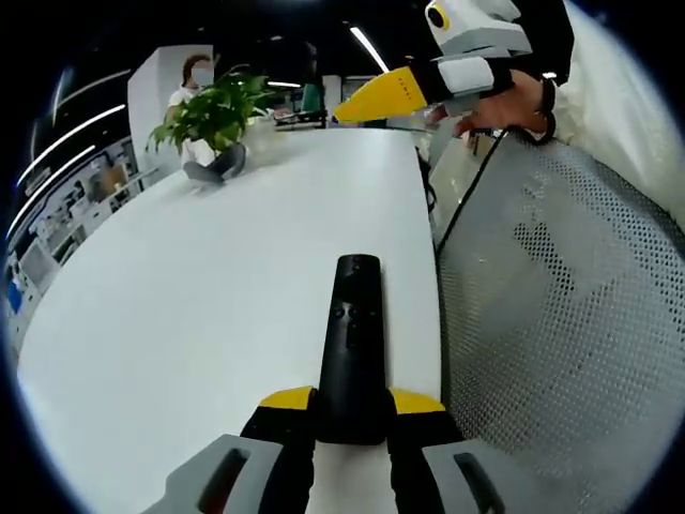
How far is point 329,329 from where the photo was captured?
0.137m

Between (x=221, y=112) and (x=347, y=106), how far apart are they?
500 mm

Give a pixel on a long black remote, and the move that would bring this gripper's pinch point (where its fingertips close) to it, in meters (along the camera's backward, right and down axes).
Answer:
(354, 331), offset (-0.002, 0.003, -0.018)

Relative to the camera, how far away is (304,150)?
2.115ft

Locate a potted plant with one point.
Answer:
(215,112)

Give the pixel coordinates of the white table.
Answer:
(215,321)

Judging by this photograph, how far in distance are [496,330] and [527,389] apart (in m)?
0.050

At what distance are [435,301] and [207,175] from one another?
19.87 inches

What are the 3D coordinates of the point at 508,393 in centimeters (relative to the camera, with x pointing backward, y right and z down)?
(-10.3, 9.8, 7.5)

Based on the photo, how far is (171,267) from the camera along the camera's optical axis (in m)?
0.218

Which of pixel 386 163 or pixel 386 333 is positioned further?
pixel 386 163

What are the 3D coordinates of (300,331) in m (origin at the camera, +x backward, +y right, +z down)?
(-0.161, -0.040, 0.042)

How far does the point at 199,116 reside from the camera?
0.371 m

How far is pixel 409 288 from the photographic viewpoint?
0.190 metres

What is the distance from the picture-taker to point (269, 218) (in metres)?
0.290

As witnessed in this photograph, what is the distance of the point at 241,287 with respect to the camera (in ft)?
0.635

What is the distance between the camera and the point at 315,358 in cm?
14.5

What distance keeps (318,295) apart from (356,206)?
0.170 m

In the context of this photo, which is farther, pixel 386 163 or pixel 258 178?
pixel 386 163

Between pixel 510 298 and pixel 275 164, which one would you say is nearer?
pixel 510 298
